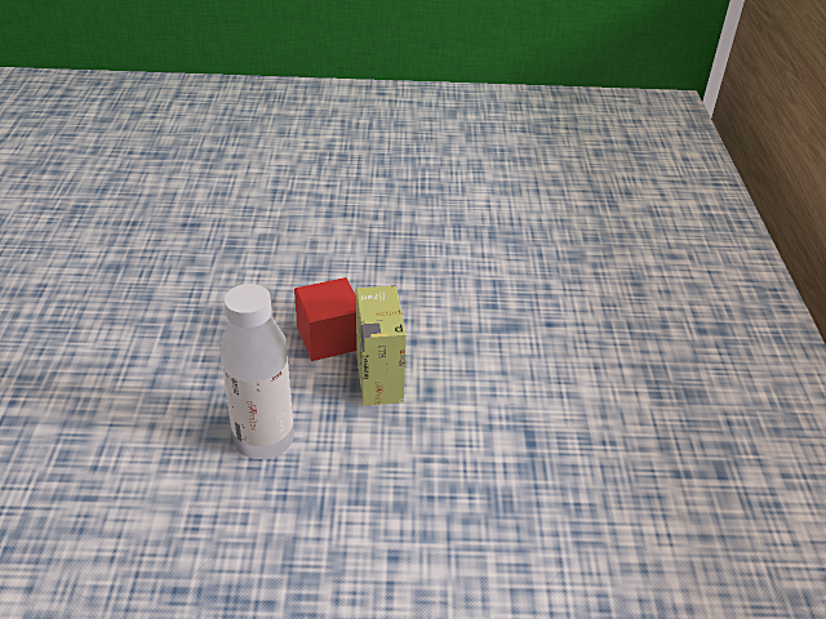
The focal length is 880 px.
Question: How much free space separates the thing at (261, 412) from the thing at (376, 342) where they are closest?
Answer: 2 inches

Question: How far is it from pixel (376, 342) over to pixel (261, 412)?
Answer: 4 inches

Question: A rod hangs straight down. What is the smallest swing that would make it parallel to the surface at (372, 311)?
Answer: 90 degrees

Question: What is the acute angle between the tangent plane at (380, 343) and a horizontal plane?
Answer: 89 degrees

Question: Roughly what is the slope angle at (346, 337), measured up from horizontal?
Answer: 90 degrees

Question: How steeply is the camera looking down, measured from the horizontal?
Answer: 41 degrees

